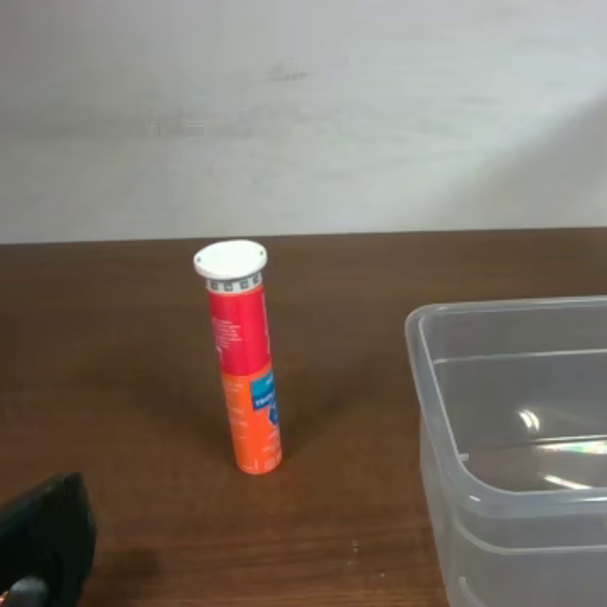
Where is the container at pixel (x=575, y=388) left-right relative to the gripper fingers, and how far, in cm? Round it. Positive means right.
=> +13
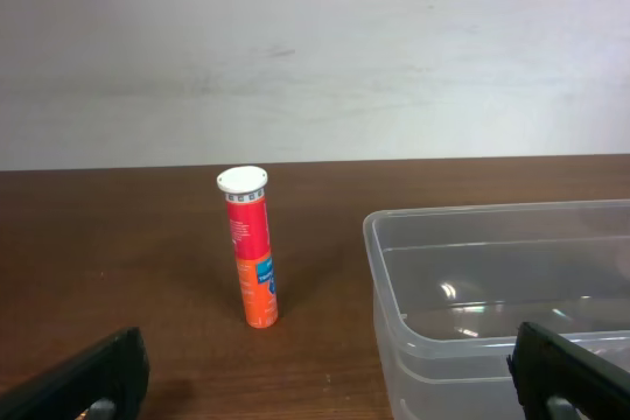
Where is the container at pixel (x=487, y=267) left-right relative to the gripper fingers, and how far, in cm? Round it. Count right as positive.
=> +13
